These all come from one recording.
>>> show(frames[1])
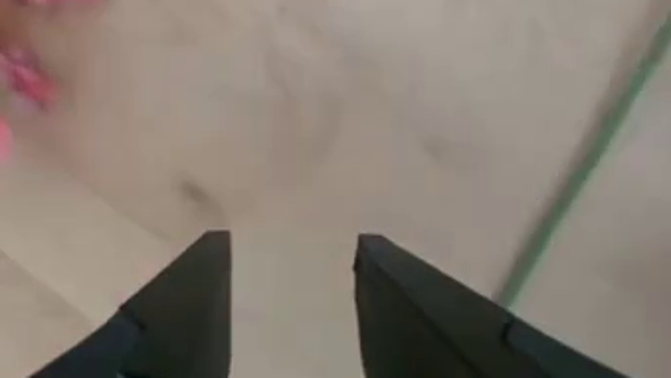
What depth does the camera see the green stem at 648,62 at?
9.8 inches
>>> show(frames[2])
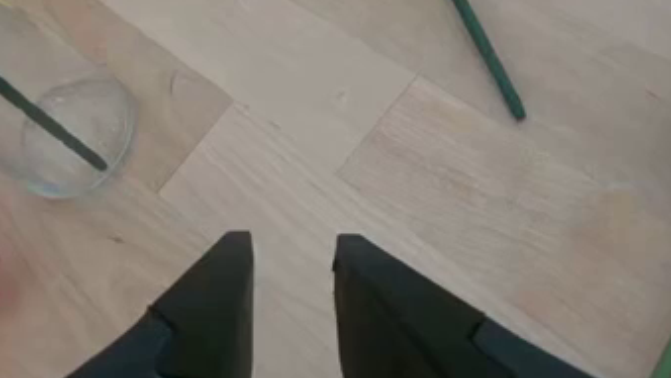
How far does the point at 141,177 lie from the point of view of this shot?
9.7 inches
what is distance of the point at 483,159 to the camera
8.9 inches
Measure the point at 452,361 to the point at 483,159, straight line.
6.5 inches
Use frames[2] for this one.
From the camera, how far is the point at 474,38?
9.3 inches
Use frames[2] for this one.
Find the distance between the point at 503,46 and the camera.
9.3 inches
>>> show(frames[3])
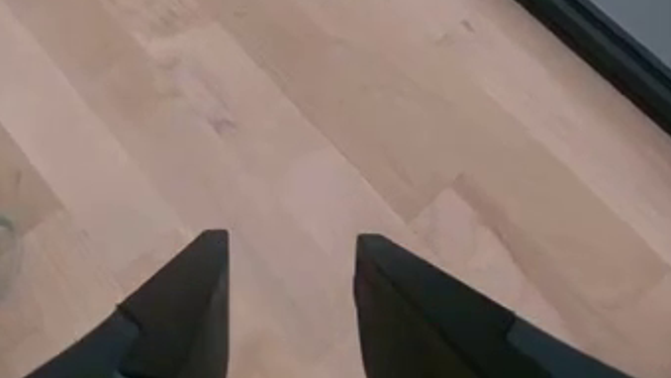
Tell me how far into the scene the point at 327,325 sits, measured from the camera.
13.5 inches
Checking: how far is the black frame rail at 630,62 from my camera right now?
16.1 inches
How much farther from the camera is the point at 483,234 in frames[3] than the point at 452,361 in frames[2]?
12.0 inches
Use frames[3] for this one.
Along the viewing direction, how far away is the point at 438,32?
16.1 inches
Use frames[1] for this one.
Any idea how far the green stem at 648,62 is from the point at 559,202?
2.4 inches
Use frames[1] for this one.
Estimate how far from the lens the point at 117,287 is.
10.5 inches
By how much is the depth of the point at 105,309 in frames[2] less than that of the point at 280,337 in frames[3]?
4.2 inches
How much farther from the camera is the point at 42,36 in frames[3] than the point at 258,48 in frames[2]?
4.4 inches
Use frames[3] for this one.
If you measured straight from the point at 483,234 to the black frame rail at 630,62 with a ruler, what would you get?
5.6 inches
